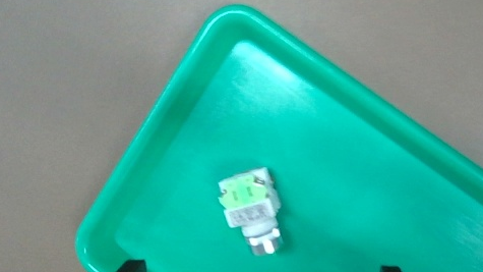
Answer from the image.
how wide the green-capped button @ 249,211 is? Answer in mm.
41 millimeters
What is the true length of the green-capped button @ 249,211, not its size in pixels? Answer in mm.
63 millimeters
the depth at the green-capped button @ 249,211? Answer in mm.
291 millimeters
